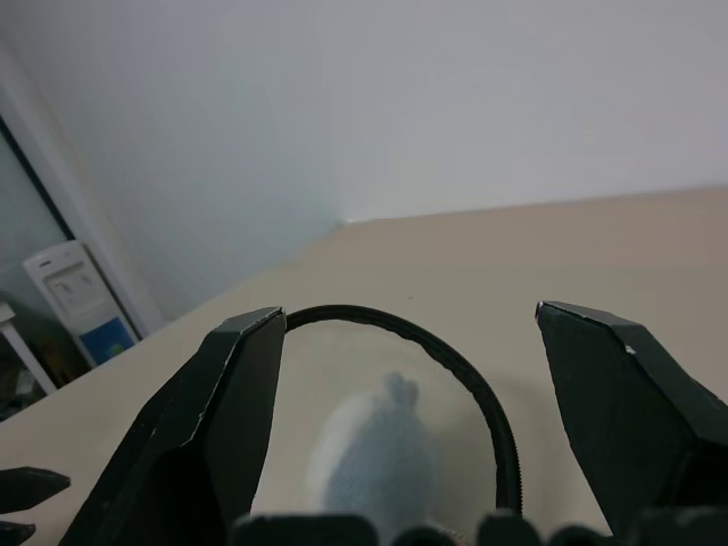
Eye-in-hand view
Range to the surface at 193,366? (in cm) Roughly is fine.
Approximately 7 cm.

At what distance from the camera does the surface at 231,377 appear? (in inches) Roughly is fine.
I'd estimate 3 in.

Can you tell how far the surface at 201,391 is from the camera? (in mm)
The depth is 65 mm.

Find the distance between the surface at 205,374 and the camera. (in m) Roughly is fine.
0.07 m, roughly.

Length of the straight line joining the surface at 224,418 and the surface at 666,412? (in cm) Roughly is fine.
~6 cm

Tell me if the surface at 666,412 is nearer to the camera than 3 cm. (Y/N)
N

